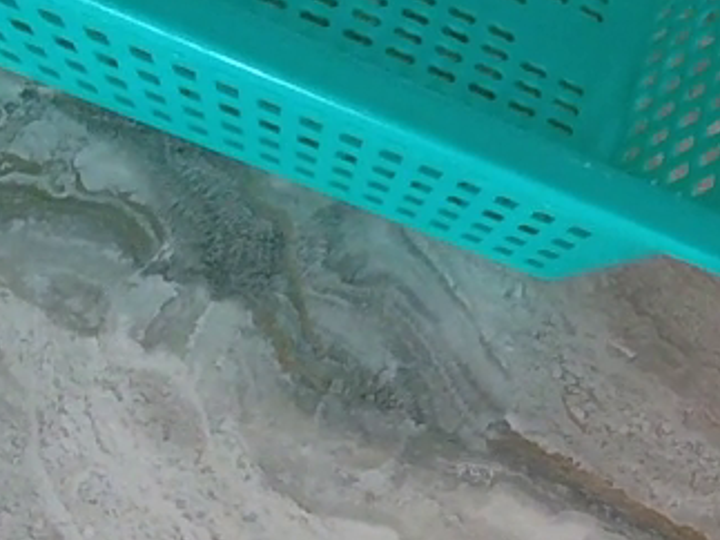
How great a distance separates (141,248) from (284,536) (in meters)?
0.094

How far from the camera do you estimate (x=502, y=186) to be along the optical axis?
183mm

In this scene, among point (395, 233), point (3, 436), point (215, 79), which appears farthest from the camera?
point (395, 233)

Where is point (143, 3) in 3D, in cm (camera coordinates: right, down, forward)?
(-3.9, -4.9, 17.8)

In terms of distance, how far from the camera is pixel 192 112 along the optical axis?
9.98 inches

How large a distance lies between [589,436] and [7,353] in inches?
6.75

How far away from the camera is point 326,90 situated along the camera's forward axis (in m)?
0.178

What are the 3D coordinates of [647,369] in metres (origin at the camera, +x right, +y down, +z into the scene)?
(0.097, 0.033, 0.284)

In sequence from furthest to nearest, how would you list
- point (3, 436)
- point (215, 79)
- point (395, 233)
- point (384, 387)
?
point (395, 233) → point (384, 387) → point (3, 436) → point (215, 79)

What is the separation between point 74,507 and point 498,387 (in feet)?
0.413

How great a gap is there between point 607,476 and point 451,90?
141 millimetres

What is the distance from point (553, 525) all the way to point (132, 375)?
13.1cm

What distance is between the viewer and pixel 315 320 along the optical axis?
0.272 metres

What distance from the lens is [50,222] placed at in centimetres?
27.1

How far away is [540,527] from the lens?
25.7 centimetres

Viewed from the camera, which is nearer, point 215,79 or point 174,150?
point 215,79

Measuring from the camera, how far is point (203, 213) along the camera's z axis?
0.280 meters

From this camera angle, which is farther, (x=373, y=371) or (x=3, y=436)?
(x=373, y=371)

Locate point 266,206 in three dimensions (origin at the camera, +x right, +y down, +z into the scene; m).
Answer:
(-0.028, -0.019, 0.284)

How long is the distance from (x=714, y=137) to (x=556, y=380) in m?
0.090

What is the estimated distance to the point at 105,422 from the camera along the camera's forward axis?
25.1cm

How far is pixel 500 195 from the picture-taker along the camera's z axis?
22.4 centimetres
